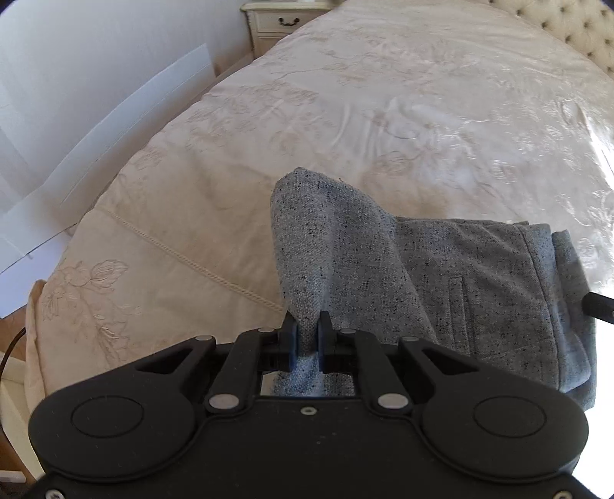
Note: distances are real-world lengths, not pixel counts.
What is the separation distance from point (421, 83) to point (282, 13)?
1118mm

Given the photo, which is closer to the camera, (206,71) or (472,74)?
(472,74)

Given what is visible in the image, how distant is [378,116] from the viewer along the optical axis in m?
0.411

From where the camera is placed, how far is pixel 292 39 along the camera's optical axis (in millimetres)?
595

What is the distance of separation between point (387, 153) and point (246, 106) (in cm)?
24.7

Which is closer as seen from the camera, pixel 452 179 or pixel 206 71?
pixel 452 179

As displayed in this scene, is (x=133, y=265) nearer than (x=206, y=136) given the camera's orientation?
Yes

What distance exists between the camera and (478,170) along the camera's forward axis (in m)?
0.359

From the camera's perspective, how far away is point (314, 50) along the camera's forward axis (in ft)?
1.801

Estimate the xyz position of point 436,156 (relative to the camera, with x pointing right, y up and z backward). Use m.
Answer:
(0.183, 0.139, -0.370)

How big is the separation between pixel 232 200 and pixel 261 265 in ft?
0.324

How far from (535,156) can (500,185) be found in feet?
0.520

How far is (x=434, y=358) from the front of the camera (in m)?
0.083

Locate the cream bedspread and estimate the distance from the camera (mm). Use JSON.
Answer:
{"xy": [383, 114], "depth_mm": 413}

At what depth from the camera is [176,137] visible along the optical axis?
1.239ft

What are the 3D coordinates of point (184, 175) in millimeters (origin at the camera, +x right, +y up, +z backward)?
(-169, 100, -339)

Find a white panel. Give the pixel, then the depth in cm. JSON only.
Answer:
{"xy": [114, 127], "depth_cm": 78.6}

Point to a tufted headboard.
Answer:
[576,34]

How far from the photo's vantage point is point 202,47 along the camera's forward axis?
1.005 m

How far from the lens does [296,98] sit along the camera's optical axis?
0.435m

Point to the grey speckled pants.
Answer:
(441, 276)
